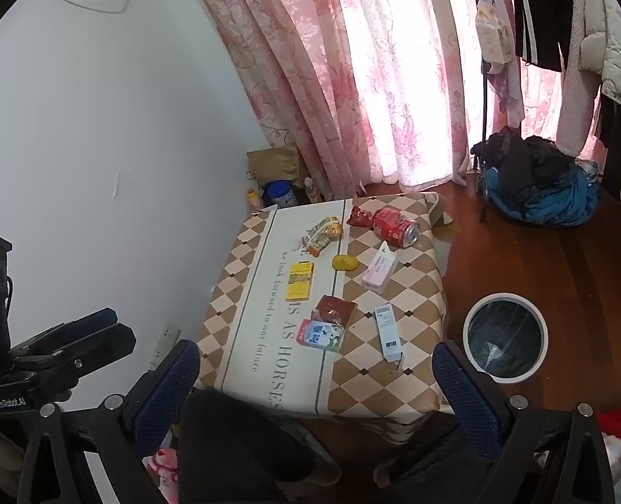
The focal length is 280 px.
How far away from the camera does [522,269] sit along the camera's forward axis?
0.884 metres

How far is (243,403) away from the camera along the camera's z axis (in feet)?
1.696

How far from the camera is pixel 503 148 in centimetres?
95.5

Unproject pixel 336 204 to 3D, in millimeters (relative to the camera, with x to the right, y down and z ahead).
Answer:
(76, -140, 803)

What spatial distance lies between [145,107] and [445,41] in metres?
1.197

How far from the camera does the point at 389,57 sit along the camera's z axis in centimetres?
85.2

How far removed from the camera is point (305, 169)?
56.11 inches

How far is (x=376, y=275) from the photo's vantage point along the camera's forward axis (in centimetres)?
56.1

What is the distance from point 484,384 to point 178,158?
1.229 m

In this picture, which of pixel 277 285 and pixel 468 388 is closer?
pixel 468 388

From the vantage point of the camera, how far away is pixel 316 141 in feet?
3.786

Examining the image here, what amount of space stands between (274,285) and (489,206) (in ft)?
3.600

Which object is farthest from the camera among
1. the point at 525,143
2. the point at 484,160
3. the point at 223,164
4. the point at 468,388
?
the point at 223,164

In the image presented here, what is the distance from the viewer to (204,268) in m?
1.178

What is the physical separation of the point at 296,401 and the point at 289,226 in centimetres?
49.5

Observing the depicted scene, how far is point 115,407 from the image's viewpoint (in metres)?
0.061

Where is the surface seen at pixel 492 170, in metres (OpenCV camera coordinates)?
(0.810, -0.374, 1.004)

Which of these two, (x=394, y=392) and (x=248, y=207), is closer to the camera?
(x=394, y=392)

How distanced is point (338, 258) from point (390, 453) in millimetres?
639

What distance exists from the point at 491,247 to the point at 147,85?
1.587m

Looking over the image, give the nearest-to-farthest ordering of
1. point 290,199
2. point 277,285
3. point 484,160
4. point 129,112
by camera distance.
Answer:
point 277,285 → point 129,112 → point 484,160 → point 290,199

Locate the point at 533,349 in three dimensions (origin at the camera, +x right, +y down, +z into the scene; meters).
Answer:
(0.602, 0.257, 0.531)

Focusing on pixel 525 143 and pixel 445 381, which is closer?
pixel 445 381
